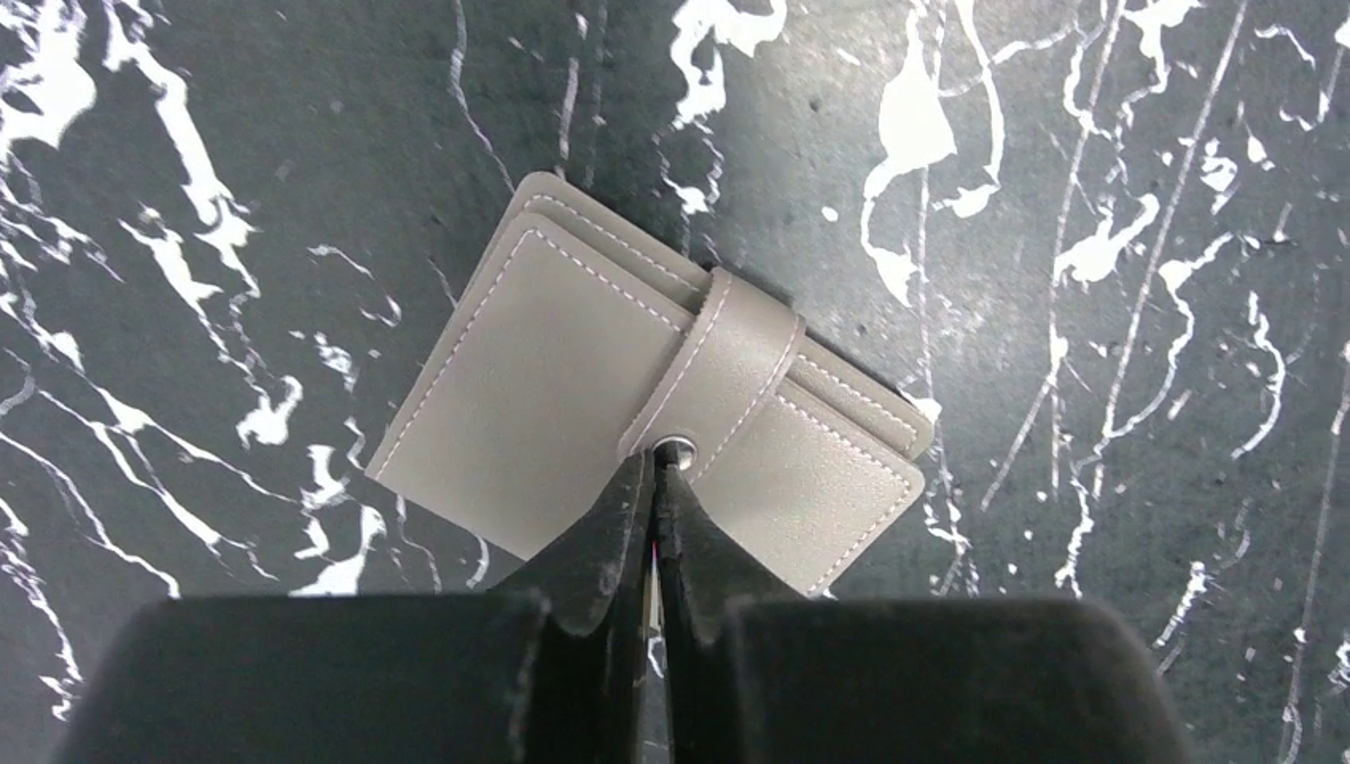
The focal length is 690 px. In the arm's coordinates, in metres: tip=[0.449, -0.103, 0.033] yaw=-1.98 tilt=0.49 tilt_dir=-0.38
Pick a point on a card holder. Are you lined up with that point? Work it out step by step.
Card holder: pixel (612, 350)
Going straight down, the gripper lands at: (653, 440)
Error right in the image: about -0.008 m
Error up in the image: about 0.027 m
Image right, in the arm's axes = (cos(yaw), sin(yaw)) = (cos(-1.98), sin(-1.98)) = (-0.398, -0.917)
Image up, in the arm's axes = (-sin(yaw), cos(yaw)) = (0.917, -0.398)
Move = error right * image right + error up * image up = -0.008 * (-0.398, -0.917) + 0.027 * (0.917, -0.398) = (0.028, -0.003) m
Goal = tip + move = (0.449, -0.103) + (0.028, -0.003) = (0.477, -0.106) m
Distance to move = sqrt(0.028^2 + (-0.003)^2) = 0.028 m
Lined up (within 0.02 m)? 0.028 >= 0.02, so no
